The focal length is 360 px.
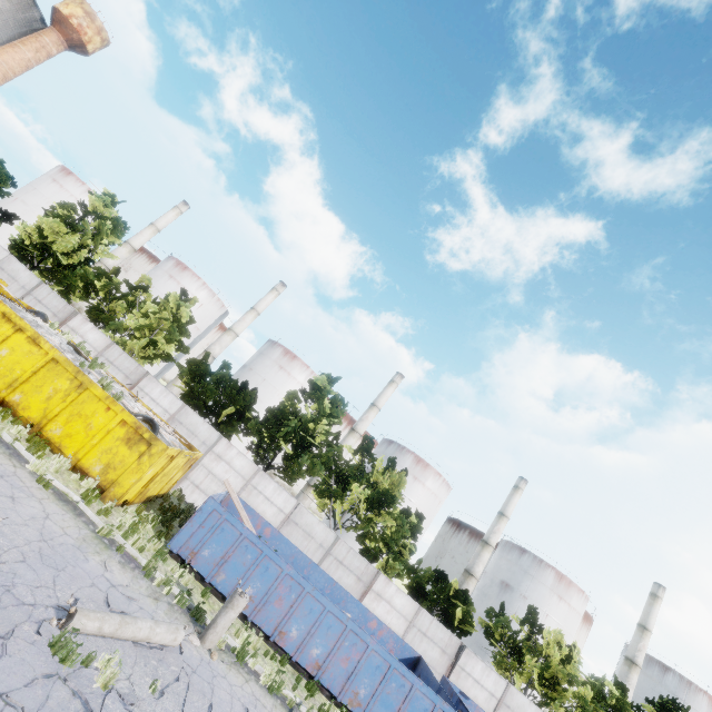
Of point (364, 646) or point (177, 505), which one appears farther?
point (177, 505)

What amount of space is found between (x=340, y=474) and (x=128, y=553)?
15553 mm

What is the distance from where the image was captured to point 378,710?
39.7ft

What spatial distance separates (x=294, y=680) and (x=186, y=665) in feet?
16.2

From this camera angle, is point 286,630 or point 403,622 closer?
point 286,630

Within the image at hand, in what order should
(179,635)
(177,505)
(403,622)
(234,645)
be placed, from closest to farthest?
(179,635) → (234,645) → (177,505) → (403,622)

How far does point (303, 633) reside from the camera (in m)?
12.4

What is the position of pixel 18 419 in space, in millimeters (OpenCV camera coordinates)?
(-11907, 2256, 12555)

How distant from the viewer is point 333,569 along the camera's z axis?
1928 centimetres

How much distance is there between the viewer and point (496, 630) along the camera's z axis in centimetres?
2377

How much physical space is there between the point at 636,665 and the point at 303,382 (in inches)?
2346

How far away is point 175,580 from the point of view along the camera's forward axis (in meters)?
10.8

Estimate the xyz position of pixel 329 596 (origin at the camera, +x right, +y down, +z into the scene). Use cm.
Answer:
(-122, 1122, 1658)

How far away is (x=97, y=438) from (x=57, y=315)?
42.1ft

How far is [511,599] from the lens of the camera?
49.6m

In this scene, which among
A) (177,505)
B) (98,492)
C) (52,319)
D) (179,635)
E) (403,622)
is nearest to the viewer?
(179,635)

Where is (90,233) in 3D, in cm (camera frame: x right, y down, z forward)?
(-1855, -860, 2489)

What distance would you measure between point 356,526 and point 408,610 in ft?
16.9

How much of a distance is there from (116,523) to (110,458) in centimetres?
231

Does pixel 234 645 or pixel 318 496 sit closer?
pixel 234 645

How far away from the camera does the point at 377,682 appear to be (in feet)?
40.5

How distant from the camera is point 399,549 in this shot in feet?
89.1

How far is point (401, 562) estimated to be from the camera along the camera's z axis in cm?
2675
